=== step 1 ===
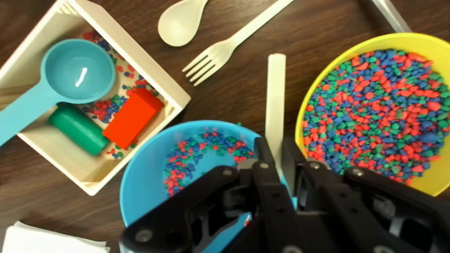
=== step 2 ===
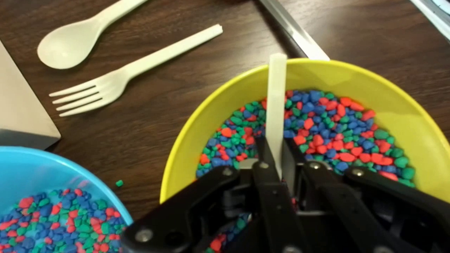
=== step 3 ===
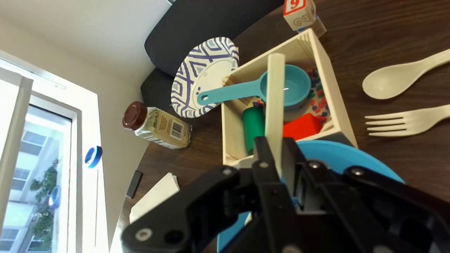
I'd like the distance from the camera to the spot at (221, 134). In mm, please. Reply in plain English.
About 401 millimeters from the camera.

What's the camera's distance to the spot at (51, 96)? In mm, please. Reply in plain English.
About 1235 millimeters.

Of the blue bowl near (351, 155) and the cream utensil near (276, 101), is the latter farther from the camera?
No

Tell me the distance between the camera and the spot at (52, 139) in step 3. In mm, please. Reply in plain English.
The spot at (52, 139) in step 3 sits about 1183 millimeters away.

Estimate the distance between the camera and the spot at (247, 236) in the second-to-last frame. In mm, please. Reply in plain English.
Looks like 86 millimeters.

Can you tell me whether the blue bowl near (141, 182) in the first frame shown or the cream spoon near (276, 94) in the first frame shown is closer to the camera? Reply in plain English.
The cream spoon.

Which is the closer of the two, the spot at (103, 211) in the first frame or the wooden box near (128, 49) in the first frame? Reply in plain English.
The wooden box near (128, 49) in the first frame, by the look of it.

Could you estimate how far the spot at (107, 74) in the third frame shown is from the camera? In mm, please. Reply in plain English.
The spot at (107, 74) in the third frame shown sits about 1430 millimeters away.

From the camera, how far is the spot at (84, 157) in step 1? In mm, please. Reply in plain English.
It's roughly 281 millimeters from the lens.

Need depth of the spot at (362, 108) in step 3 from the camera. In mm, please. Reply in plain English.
I'd estimate 281 millimeters.

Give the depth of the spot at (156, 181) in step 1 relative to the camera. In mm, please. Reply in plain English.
Close to 302 millimeters.

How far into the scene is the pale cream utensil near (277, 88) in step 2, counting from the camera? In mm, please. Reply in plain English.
The depth is 162 millimeters.

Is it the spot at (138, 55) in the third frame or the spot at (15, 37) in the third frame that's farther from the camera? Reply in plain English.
The spot at (138, 55) in the third frame is further.

